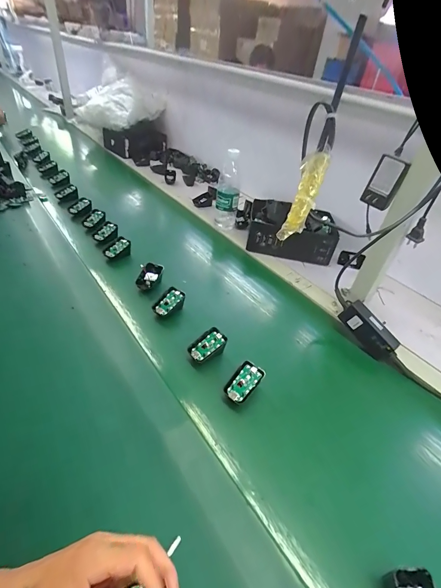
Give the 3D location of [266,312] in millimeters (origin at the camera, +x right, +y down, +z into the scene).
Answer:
(104, 41, 682)

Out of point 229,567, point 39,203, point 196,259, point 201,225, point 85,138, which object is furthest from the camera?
point 85,138

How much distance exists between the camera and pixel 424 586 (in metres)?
0.33

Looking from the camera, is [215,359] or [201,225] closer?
[215,359]

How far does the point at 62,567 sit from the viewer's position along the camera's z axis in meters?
0.23

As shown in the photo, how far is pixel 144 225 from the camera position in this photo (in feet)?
4.52

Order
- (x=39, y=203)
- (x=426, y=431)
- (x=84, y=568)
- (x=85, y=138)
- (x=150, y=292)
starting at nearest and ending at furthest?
(x=84, y=568) < (x=426, y=431) < (x=150, y=292) < (x=39, y=203) < (x=85, y=138)

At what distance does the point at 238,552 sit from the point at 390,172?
0.59 metres

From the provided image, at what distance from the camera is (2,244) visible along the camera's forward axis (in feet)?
2.53

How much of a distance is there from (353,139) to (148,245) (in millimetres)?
931

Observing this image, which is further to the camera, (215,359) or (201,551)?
(215,359)

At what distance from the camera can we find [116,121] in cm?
141.3

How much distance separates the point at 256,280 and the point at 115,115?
1.13m

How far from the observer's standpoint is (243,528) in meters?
0.36

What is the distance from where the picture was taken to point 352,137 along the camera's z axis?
1.06 meters

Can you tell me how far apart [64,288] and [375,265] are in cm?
70.0

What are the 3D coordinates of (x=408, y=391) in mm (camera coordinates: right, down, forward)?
(358, 185, 578)

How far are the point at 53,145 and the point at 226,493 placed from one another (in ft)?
5.57

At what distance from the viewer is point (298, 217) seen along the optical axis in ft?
0.80

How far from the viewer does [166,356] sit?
608 mm

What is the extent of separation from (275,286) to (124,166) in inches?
37.76

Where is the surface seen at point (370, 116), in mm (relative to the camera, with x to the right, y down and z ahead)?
(495, -586, 1006)

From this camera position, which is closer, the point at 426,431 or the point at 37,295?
the point at 426,431
